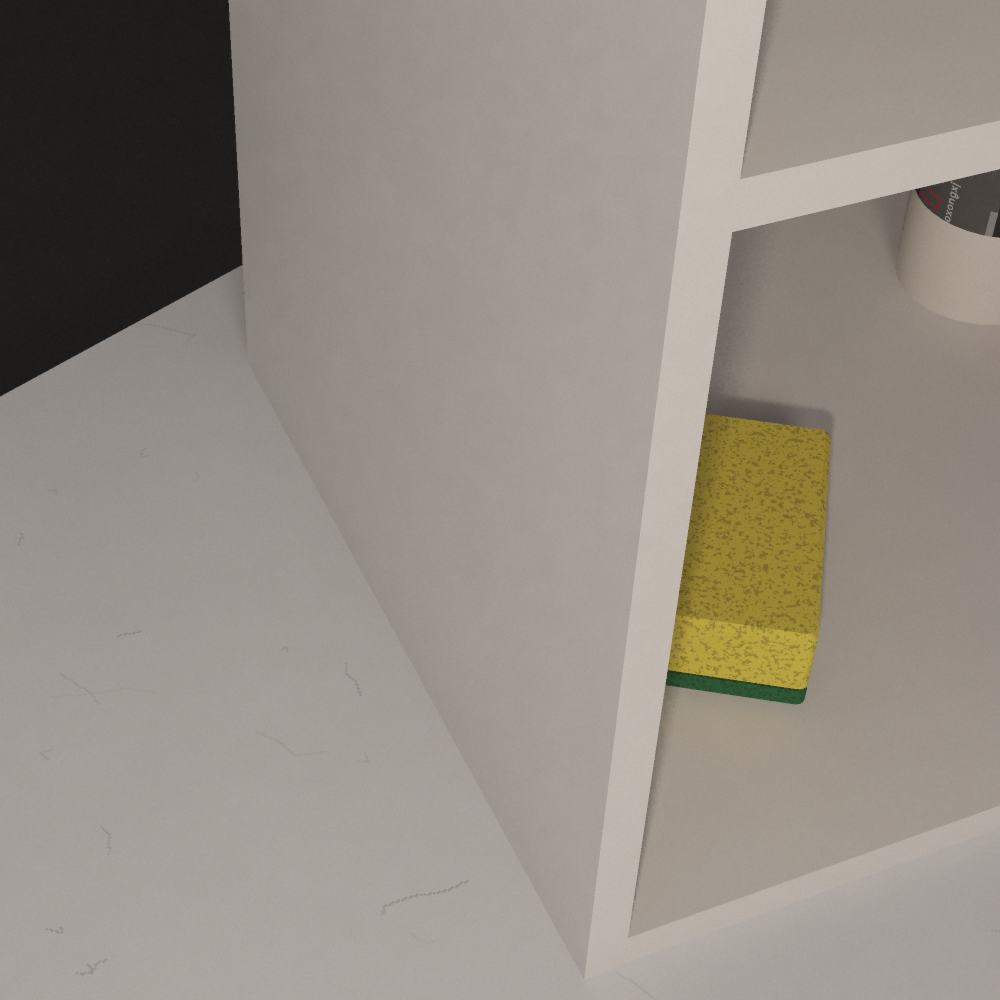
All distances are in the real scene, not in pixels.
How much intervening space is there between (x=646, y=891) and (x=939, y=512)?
19.3 cm

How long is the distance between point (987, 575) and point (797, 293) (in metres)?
0.157

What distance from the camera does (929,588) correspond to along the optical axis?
2.186 ft

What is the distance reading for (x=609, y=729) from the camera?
1.630 feet

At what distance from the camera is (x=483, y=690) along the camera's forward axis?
1.918 feet

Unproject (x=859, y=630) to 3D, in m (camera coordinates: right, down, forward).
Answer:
(0.115, 0.042, 0.651)

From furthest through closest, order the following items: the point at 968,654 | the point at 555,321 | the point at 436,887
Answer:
the point at 968,654 → the point at 436,887 → the point at 555,321

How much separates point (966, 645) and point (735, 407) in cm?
13.0

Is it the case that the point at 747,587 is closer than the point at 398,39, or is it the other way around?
the point at 398,39

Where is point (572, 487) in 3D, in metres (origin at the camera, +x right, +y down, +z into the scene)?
(0.017, -0.003, 0.479)

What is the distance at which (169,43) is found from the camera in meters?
2.309

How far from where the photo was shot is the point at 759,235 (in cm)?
80.6

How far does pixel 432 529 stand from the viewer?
59.1cm

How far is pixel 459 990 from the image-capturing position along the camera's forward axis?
0.562 metres

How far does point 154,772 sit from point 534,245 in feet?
0.766

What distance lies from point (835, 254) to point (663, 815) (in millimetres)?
291

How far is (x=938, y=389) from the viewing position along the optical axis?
741 mm

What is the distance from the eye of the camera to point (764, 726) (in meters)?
0.620

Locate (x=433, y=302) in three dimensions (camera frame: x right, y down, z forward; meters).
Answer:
(-0.018, -0.052, 0.539)

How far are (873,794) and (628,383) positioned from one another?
0.720 ft

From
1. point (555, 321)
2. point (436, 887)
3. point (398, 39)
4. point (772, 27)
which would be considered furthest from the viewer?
point (436, 887)

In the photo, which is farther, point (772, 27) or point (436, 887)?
point (436, 887)
